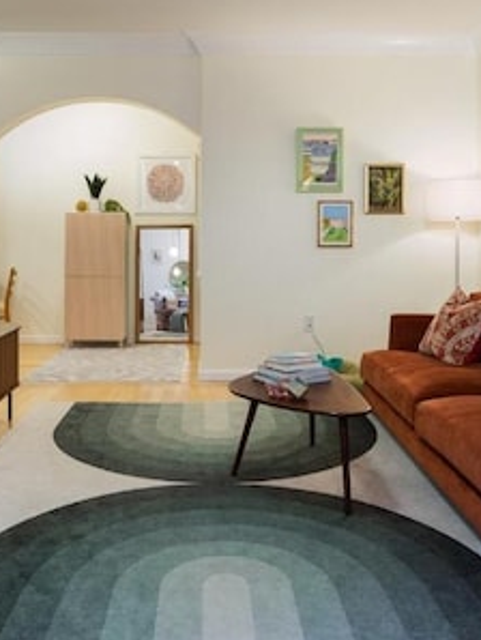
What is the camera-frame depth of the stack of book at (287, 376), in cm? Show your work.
Opposite edges: (250, 375), (333, 373)
True span parallel to the image plane ~ 40.9 cm
Span in pixels = sqrt((333 - 250)**2 + (375 - 373)**2) = 83 px
Focal length ~ 660 px
Distance from the camera = focal length * true span / span in pixels = 660 * 40.9 / 83 = 325.2 cm
